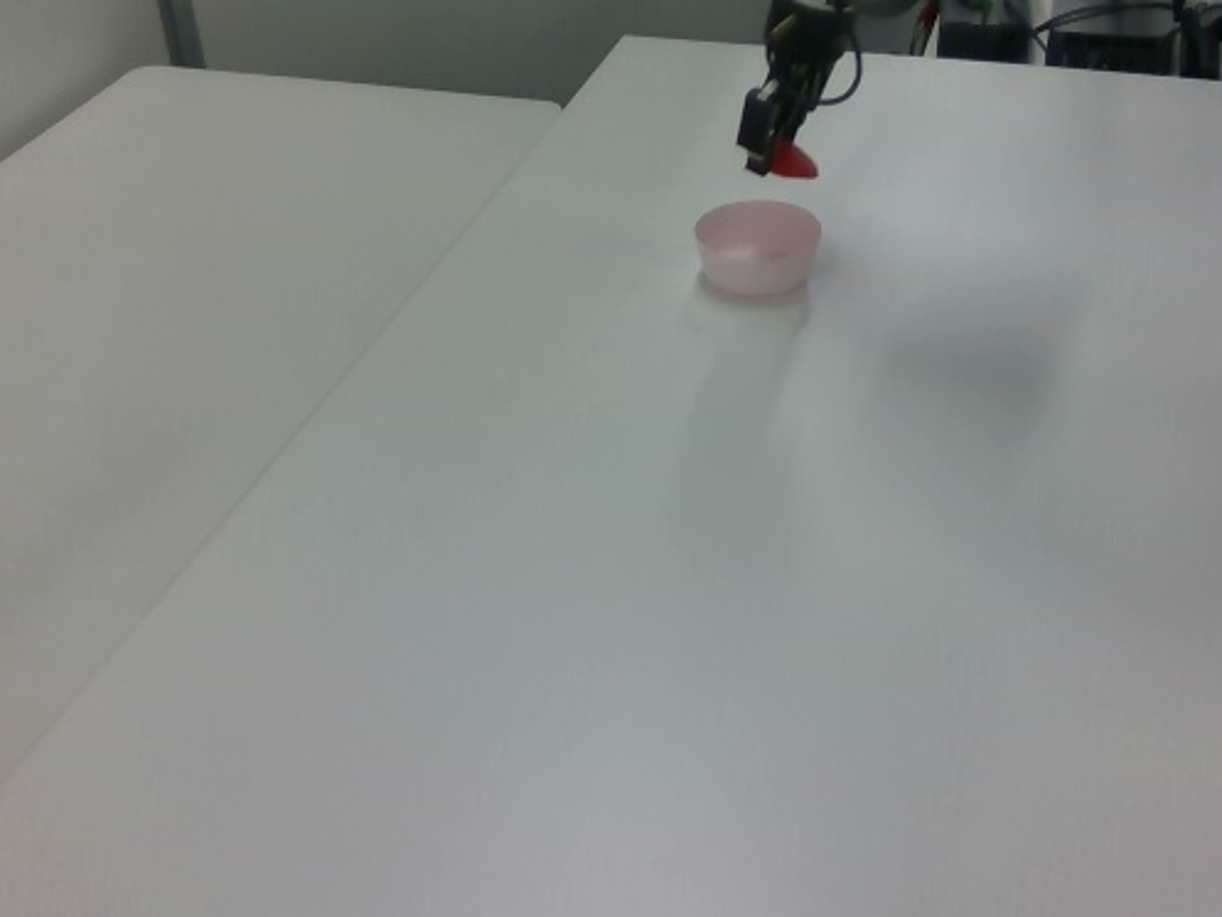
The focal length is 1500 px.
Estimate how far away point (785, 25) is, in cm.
128.7
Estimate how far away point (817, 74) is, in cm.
134.3
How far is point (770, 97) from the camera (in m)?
1.303
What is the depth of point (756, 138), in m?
1.345
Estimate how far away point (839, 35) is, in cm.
128.7
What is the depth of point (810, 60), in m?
1.297
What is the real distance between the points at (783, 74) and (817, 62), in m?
0.032
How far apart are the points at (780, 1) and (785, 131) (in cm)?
15.4
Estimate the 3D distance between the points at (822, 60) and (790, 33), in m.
0.038
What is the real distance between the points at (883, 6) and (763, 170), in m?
0.275
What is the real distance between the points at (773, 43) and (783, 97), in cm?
4.9
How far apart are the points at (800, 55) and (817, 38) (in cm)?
2.1
